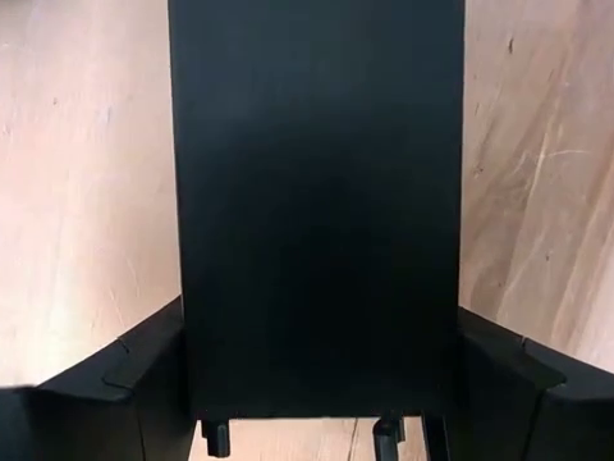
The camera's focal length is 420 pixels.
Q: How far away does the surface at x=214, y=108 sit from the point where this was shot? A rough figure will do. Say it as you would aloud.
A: Seventy millimetres.
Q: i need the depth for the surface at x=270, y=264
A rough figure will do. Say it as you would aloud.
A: Seventy-four millimetres.
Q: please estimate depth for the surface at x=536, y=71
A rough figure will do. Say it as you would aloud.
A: One hundred twenty-three millimetres.
